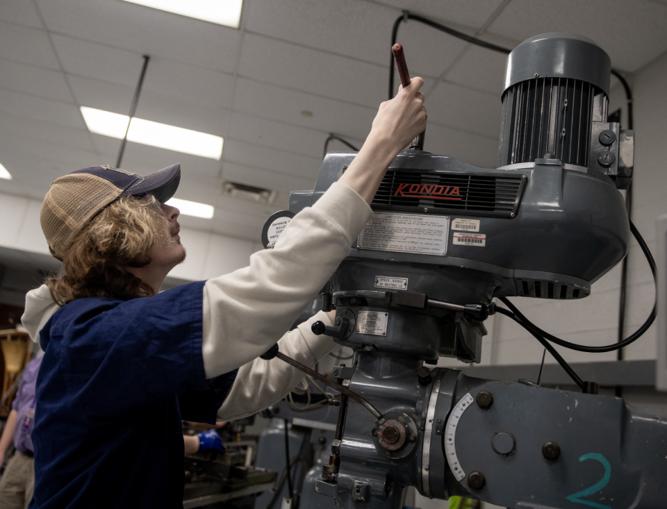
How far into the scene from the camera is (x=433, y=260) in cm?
77

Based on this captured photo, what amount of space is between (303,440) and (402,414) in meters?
2.72

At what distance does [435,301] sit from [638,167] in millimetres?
2123

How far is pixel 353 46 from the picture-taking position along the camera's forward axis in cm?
252

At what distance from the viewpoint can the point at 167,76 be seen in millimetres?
3027

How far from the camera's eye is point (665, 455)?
64cm

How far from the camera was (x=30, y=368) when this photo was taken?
281cm

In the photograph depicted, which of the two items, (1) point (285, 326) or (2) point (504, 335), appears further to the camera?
(2) point (504, 335)

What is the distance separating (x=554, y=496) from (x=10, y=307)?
30.1 ft

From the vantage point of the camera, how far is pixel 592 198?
0.75m

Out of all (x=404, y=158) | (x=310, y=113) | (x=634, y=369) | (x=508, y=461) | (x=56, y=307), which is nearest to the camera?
(x=508, y=461)

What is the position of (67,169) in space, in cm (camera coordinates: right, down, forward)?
(-249, -79, 476)

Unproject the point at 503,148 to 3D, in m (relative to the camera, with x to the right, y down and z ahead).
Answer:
(0.30, -0.18, 0.89)

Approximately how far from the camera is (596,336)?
99.3 inches

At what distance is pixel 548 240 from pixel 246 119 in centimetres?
298

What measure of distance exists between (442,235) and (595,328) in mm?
2137

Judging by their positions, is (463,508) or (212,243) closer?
(463,508)

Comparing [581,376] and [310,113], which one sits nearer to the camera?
[581,376]

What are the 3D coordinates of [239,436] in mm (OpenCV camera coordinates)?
(-704, 1362, 3809)

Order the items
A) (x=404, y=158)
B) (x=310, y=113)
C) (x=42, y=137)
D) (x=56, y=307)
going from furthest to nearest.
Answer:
(x=42, y=137), (x=310, y=113), (x=56, y=307), (x=404, y=158)

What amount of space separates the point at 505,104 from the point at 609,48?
70.7 inches

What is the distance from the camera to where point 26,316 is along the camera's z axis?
1.03 m

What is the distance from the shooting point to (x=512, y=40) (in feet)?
7.71
